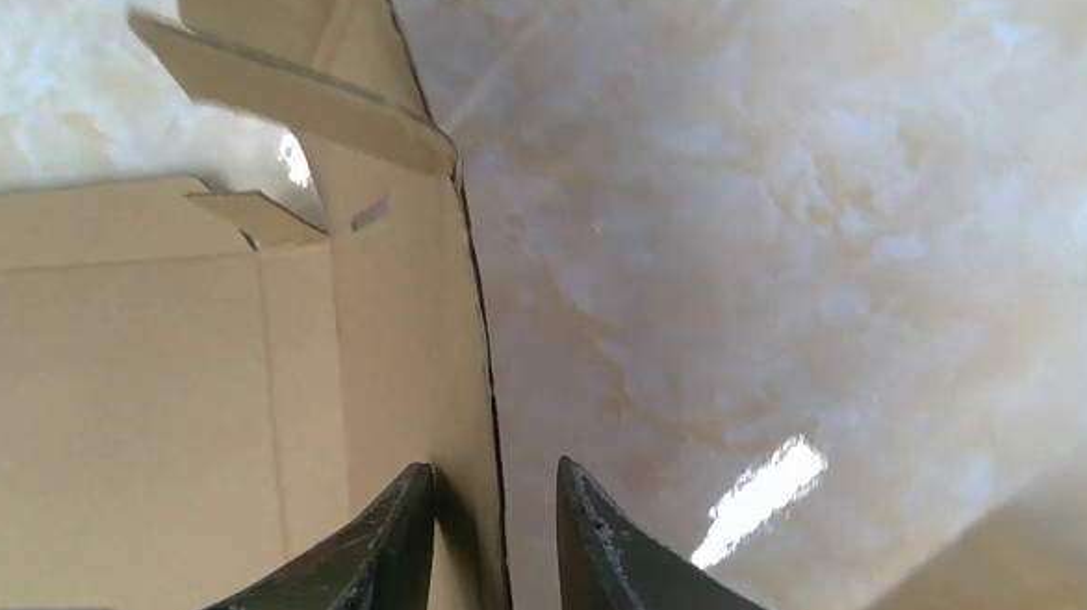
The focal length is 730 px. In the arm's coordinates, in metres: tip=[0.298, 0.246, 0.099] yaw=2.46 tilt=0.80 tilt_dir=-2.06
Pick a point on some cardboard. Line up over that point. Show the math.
Cardboard: at (177, 377)
Going straight down, the gripper lands at: (495, 477)
Error right in the picture ≈ -0.126 m
Error up in the picture ≈ 0.011 m
Picture right, in the arm's axes = (cos(yaw), sin(yaw)) = (cos(2.46), sin(2.46)) = (-0.777, 0.630)
Picture up, in the arm's axes = (-sin(yaw), cos(yaw)) = (-0.630, -0.777)
Move = error right × picture right + error up × picture up = -0.126 × (-0.777, 0.630) + 0.011 × (-0.630, -0.777) = (0.091, -0.088) m
Target = tip + move = (0.298, 0.246) + (0.091, -0.088) = (0.389, 0.158) m
Distance to move = √(0.091² + (-0.088)²) = 0.127 m
Lined up to begin with (within 0.02 m)? 0.127 ≥ 0.02, so no
